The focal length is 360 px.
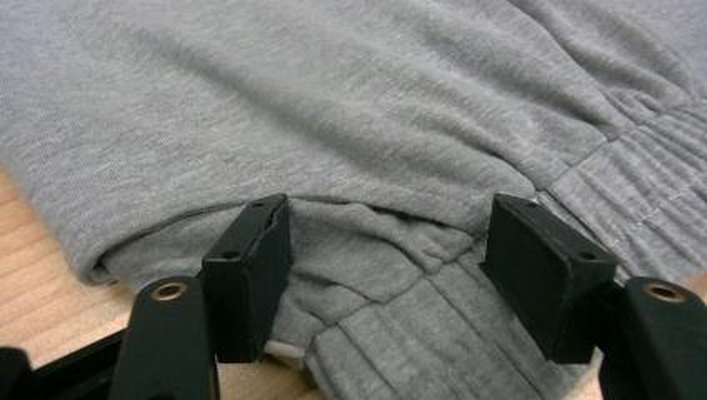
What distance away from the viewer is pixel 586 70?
0.536ft

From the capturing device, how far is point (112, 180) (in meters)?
0.100

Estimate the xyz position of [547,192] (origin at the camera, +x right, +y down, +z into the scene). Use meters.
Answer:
(0.062, -0.003, 0.115)

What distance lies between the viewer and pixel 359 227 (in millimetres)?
99

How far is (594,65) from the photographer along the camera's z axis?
0.162m

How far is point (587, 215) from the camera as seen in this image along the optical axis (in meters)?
0.109

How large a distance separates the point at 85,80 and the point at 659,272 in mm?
194

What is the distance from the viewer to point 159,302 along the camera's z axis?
61mm

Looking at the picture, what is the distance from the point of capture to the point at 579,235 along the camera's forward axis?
74 mm

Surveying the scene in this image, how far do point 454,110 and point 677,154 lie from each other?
82mm

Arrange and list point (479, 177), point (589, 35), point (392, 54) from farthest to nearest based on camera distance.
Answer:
point (589, 35)
point (392, 54)
point (479, 177)

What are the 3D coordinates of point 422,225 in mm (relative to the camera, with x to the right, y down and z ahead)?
(19, 7, 102)

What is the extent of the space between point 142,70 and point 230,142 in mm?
56

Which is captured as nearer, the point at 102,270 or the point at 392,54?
the point at 102,270

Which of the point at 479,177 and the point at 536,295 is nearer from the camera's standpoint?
the point at 536,295

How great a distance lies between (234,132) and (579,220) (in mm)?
112

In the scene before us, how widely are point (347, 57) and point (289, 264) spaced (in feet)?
0.301

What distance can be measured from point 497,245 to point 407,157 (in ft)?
0.125

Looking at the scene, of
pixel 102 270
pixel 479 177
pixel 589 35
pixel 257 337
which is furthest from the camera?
pixel 589 35

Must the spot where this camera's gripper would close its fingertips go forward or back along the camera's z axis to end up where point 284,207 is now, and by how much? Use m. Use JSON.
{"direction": "back", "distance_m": 0.023}

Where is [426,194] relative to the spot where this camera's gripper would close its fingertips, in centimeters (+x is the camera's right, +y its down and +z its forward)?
(1.2, -0.9, -0.7)

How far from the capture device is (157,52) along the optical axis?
0.463 feet

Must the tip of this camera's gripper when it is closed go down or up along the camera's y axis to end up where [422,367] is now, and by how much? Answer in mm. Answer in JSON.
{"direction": "down", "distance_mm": 31}

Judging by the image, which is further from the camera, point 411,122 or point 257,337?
point 411,122

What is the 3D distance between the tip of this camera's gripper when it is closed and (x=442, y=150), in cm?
2.9

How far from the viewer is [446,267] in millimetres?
97

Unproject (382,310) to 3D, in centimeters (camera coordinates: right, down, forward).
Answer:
(0.7, 2.7, 8.9)
